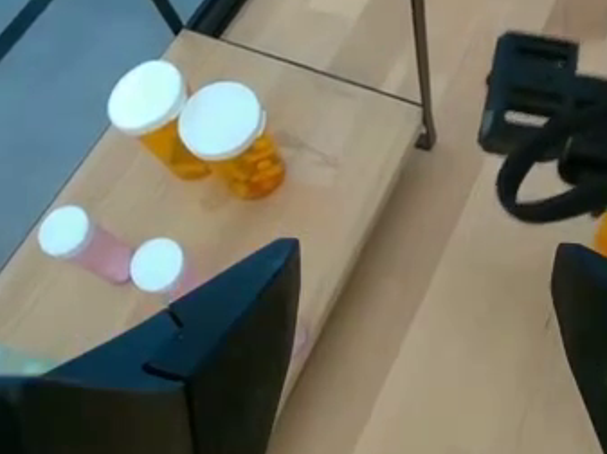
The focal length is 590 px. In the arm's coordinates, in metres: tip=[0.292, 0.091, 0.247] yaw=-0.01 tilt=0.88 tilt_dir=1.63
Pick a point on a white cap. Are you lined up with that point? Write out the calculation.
White cap: pixel (224, 119)
Going straight down, the gripper lands at: (435, 433)
Offset right in the picture ≈ -0.103 m
Offset up in the picture ≈ 0.142 m
Picture right, in the arm's axes = (cos(yaw), sin(yaw)) = (cos(-0.01), sin(-0.01)) = (1.000, -0.010)
Picture up, in the arm's axes = (-sin(yaw), cos(yaw)) = (0.010, 1.000)
Move = offset right × picture right + offset up × picture up = -0.103 × (1.000, -0.010) + 0.142 × (0.010, 1.000) = (-0.102, 0.143) m
Goal = tip + move = (0.292, 0.091) + (-0.102, 0.143) = (0.190, 0.234) m
Length of the move = √((-0.102)² + 0.143²) = 0.176 m
Lined up (within 0.02 m)? 0.176 ≥ 0.02, so no
